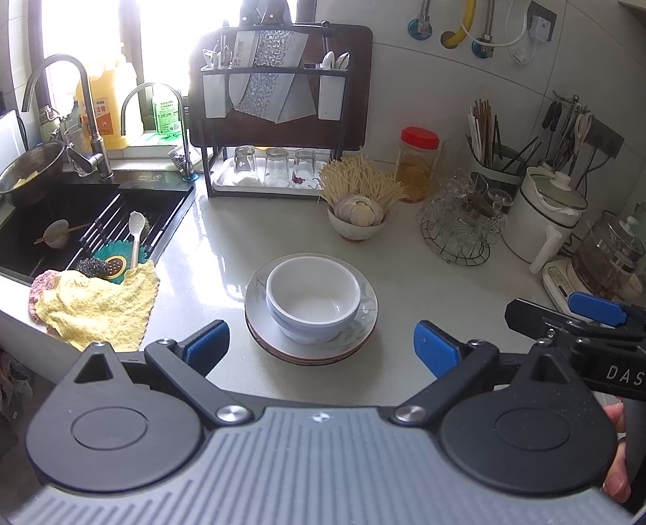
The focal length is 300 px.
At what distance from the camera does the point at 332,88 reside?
499mm

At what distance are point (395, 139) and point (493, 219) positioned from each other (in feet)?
1.048

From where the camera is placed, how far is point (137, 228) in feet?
2.063

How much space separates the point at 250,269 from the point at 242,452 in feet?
1.556

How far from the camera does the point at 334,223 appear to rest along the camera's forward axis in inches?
21.50

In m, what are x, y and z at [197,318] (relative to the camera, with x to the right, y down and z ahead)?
(-0.190, 0.098, 0.424)

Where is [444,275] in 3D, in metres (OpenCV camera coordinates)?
(0.233, 0.042, 0.543)

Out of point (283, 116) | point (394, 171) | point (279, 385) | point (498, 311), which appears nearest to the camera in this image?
point (279, 385)

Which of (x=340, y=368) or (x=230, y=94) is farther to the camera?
(x=230, y=94)

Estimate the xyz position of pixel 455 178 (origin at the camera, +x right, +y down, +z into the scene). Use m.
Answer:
(0.268, -0.151, 0.555)

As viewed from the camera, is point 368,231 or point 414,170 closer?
point 368,231

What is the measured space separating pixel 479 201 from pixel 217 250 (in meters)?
0.488

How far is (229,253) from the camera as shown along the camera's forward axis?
531 millimetres

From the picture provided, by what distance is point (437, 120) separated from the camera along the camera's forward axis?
660 millimetres

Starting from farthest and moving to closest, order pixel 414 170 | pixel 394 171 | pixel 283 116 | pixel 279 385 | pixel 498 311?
pixel 394 171
pixel 414 170
pixel 283 116
pixel 498 311
pixel 279 385

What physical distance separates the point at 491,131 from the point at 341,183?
40.9 centimetres

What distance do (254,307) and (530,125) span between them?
2.673 feet

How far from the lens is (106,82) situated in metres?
0.575

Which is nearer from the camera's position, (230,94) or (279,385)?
(279,385)

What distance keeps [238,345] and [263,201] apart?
0.350 m

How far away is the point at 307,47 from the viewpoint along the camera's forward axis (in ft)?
1.534

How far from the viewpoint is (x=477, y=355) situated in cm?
8.6

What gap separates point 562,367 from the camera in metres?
0.067
